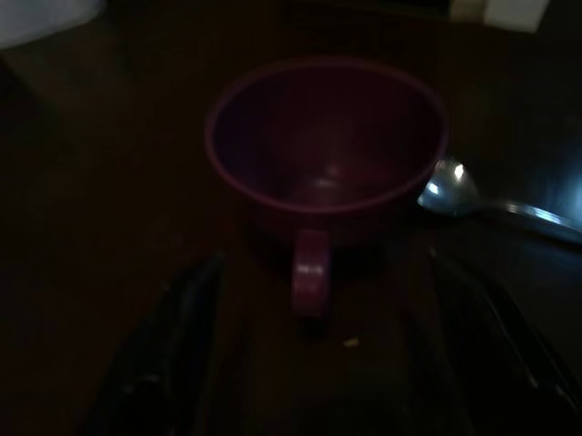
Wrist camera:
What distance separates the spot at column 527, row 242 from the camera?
184 mm
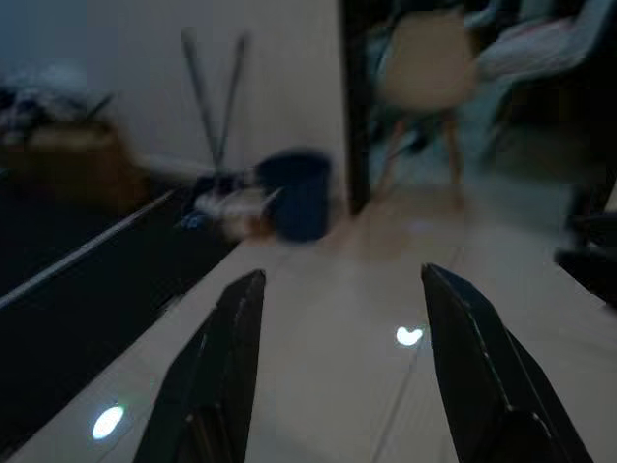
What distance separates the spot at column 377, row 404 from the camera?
923 mm
